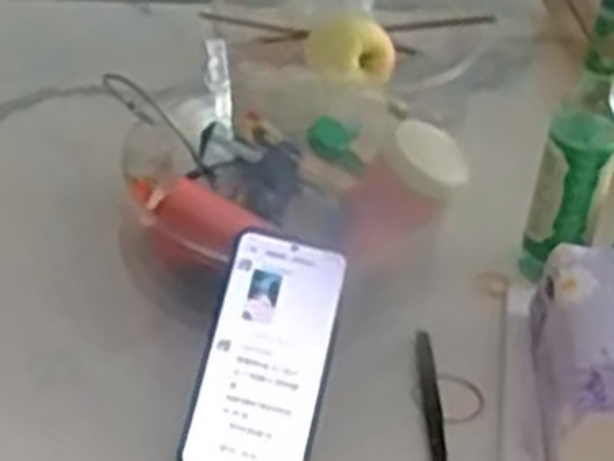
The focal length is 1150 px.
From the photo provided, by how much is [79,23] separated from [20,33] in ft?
0.200

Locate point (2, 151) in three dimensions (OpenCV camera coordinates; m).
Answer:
(-0.249, -0.064, 0.922)

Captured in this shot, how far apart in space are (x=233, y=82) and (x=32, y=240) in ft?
0.737

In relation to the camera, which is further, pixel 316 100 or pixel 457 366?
pixel 316 100

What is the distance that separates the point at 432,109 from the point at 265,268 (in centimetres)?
25.1

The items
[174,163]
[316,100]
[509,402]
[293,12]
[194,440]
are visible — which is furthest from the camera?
[293,12]

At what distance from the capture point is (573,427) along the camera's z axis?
2.245ft

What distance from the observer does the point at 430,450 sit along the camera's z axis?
74.1 centimetres

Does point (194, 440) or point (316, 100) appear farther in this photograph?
point (316, 100)

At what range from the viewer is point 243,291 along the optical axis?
2.413 ft

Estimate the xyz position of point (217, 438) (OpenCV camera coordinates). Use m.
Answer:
(-0.054, 0.126, 0.698)

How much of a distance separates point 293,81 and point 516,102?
0.839 feet

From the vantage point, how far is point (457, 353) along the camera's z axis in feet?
2.625

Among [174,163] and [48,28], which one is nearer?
[174,163]

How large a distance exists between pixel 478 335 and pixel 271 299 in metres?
0.166

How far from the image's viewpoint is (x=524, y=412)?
0.760 meters

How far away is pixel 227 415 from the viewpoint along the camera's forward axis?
0.705 m

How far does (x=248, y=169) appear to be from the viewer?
0.859 meters

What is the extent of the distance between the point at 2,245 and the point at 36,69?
0.272 metres

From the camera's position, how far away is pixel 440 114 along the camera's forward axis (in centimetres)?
92.3

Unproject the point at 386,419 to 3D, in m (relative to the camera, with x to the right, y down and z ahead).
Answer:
(0.051, 0.122, 0.755)

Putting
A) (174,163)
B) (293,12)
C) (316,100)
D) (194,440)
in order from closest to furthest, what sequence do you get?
(194,440)
(174,163)
(316,100)
(293,12)

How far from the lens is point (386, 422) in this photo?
0.754m
